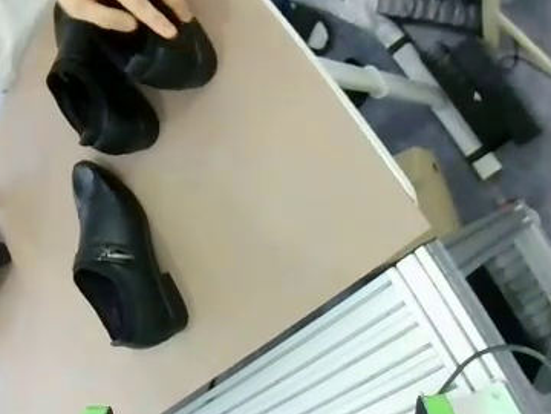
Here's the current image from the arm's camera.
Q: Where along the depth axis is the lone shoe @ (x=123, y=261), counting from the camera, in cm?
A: 65 cm.
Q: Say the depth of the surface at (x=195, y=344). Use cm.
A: 68 cm.
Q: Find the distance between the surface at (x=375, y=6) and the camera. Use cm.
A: 139 cm.
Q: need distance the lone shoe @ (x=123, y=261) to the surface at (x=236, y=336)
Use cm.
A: 16 cm.
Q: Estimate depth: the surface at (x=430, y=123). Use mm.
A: 1378 mm.
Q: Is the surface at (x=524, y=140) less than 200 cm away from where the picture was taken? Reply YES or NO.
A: YES.
